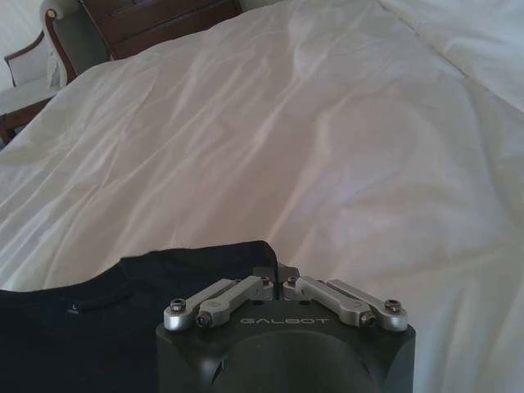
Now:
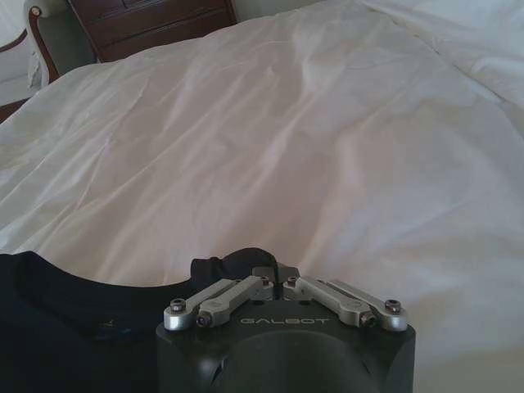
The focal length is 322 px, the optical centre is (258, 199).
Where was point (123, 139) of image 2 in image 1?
[137, 129]
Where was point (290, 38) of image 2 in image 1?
[286, 27]
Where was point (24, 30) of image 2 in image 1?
[42, 32]
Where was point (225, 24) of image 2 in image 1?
[229, 16]
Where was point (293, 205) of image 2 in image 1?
[276, 174]
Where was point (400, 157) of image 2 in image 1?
[366, 130]
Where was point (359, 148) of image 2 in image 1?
[333, 124]
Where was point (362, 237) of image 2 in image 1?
[327, 195]
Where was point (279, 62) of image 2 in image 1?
[274, 51]
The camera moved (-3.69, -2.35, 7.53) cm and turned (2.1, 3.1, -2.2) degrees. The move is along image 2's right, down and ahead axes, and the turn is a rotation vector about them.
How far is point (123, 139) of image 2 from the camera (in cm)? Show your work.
Same point in image 1: (137, 129)
Lens distortion: small
Without the rotation = (137, 129) rotated by (-2.1, -3.1, 2.2) degrees = (120, 135)
Shift in y = 135 - 139 = -4 px, too small to triangulate
Estimated depth ≈ 58.7 cm
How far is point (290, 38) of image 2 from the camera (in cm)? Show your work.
Same point in image 1: (286, 27)
Lens distortion: small
Without the rotation = (286, 27) rotated by (-2.1, -3.1, 2.2) degrees = (274, 43)
Shift in x = 274 - 290 = -16 px
Pixels from centre = 274 - 258 = 16 px
Depth = (focal length · move right - pixels from centre · move ahead) / shift = (322 · (-3.69) - 16 · 7.53) / (-16) = (-1188.18 - 120.48) / (-16) = -1308.66 / (-16) = 81.8 cm
